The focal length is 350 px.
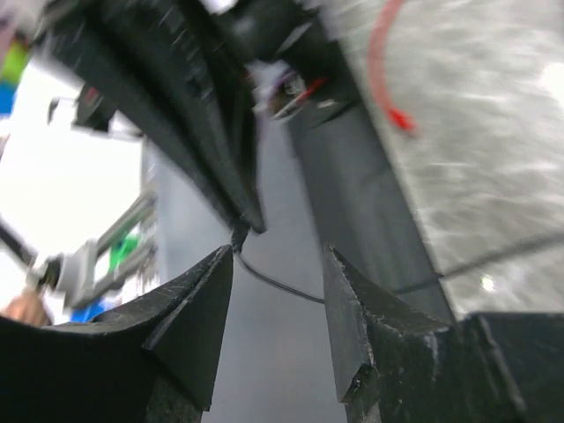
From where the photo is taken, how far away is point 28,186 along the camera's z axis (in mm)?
2046

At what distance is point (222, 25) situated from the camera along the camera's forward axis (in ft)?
0.592

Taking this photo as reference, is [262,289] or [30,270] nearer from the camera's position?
[262,289]

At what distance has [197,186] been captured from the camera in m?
0.177

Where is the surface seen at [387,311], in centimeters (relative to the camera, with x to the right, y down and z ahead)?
(2.2, 2.3, 7.8)

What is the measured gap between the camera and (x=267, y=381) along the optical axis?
0.425 m

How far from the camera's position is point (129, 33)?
13.7cm

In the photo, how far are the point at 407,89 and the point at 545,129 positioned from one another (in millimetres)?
145

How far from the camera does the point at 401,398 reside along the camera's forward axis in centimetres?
5.2

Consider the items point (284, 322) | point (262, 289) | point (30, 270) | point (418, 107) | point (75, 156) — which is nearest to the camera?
point (418, 107)

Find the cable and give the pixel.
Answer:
(273, 280)

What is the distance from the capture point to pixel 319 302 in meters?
0.399

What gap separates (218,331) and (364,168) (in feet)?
1.029

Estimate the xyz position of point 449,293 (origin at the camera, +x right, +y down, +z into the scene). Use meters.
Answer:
(0.144, 0.074, 0.306)

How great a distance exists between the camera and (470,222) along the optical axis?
30.8 centimetres

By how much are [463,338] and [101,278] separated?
0.967m

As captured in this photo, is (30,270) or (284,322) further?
(30,270)
